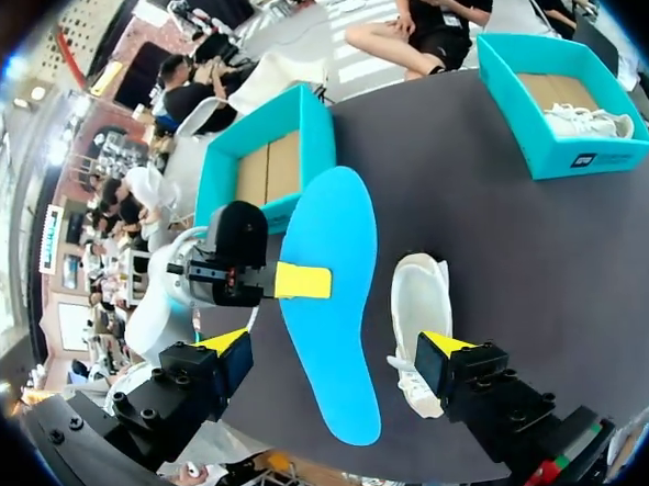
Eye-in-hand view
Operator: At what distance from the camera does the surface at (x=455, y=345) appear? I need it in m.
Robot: 0.084 m, roughly.
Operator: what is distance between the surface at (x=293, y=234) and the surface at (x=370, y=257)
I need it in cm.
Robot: ~7.6 cm
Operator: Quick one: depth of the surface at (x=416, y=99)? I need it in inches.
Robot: About 17.2 in from the camera.
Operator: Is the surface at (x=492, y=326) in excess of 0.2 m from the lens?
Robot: yep
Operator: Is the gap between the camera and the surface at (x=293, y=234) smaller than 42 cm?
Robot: yep
